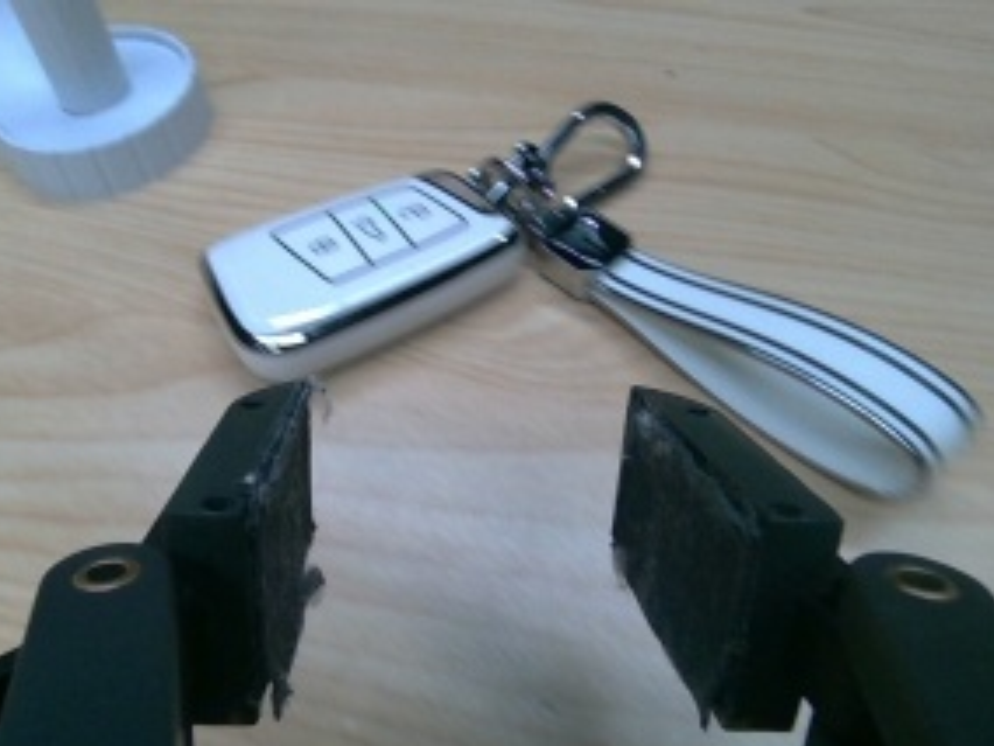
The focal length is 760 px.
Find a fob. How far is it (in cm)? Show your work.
Pixel: (341, 274)
Edge pixels: (222, 320), (511, 224)
Size in pixels = √((511 - 222)² + (320 - 224)²) = 305 px
Physical size ≈ 6.5 cm
Depth = focal length · physical size / size in pixels = 760 · 6.5 / 305 = 16.2 cm
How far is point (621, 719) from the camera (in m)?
0.123
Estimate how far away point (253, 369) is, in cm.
16.1
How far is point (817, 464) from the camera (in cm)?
14.3
